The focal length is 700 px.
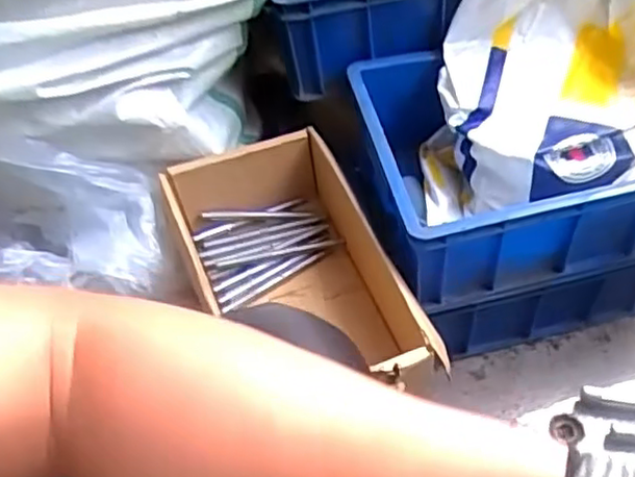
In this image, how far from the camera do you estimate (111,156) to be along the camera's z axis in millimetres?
924

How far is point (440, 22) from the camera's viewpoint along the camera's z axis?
0.871 meters

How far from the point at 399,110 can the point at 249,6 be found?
8.86 inches

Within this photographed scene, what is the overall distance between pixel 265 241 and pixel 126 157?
0.191 meters

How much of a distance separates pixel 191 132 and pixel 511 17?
406 mm

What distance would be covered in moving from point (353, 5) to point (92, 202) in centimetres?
38.3

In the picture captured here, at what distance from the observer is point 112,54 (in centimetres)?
80.4

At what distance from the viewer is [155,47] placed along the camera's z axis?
2.705ft

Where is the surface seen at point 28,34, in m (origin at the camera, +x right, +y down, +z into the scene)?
(-0.272, -0.189, 0.774)

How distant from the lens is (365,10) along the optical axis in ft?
2.802

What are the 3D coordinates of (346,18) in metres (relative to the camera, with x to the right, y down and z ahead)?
(0.041, -0.246, 0.859)

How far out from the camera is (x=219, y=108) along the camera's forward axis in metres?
0.998

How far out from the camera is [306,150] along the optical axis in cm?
92.7

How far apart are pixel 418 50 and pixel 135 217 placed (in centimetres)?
39.5

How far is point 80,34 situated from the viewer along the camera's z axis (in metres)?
0.780

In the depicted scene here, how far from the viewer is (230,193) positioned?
37.01 inches

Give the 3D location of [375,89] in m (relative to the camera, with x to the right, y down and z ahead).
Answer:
(0.081, -0.184, 0.932)
